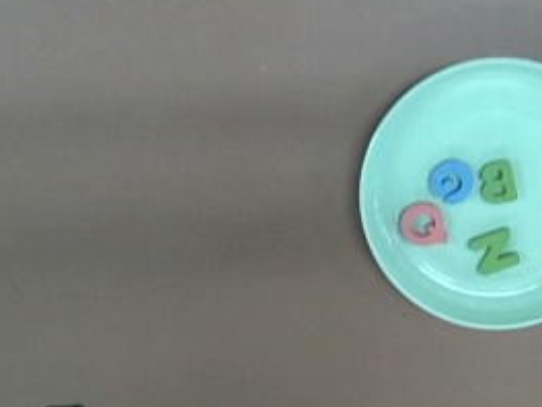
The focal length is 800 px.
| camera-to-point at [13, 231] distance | 646 millimetres |
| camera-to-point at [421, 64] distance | 562 millimetres |
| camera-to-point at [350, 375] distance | 629 millimetres |
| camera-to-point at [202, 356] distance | 645 millimetres |
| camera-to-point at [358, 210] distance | 597 millimetres |
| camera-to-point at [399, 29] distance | 559 millimetres |
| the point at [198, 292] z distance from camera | 633 millimetres |
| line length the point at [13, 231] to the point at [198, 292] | 150 millimetres |
